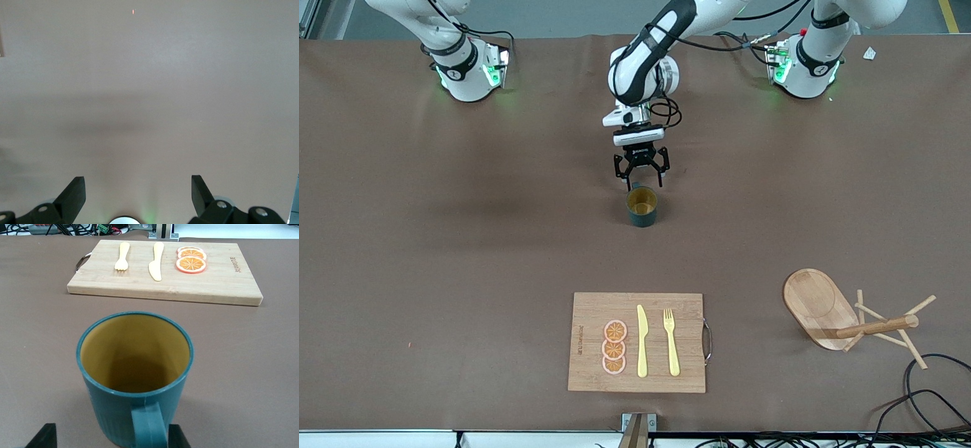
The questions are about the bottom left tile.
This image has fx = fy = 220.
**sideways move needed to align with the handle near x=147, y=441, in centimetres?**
2.3 centimeters right.

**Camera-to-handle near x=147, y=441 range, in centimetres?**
12.1 centimeters.

